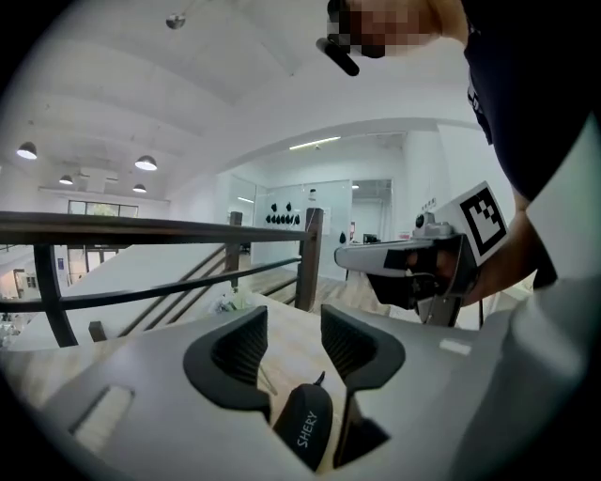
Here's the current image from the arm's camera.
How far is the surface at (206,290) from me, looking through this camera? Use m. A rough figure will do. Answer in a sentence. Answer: From where the picture was taken, the surface at (206,290) is about 1.9 metres away.
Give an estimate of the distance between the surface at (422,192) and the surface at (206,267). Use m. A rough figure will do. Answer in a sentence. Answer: The segment joining the surface at (422,192) and the surface at (206,267) has a length of 3.3 metres.
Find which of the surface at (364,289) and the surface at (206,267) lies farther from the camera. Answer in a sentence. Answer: For the surface at (364,289) versus the surface at (206,267), the deeper object is the surface at (364,289).
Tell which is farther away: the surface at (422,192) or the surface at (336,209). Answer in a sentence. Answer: Between the surface at (422,192) and the surface at (336,209), the greater distance from the camera belongs to the surface at (336,209).
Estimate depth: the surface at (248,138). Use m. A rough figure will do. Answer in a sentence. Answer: Relative to the camera, the surface at (248,138) sits at a depth of 1.9 metres.
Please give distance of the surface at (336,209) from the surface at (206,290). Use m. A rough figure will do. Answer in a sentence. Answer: In the real scene, the surface at (336,209) and the surface at (206,290) are separated by 3.1 metres, point to point.
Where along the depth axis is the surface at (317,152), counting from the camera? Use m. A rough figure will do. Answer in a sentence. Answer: In this image, the depth of the surface at (317,152) is roughly 3.4 metres.
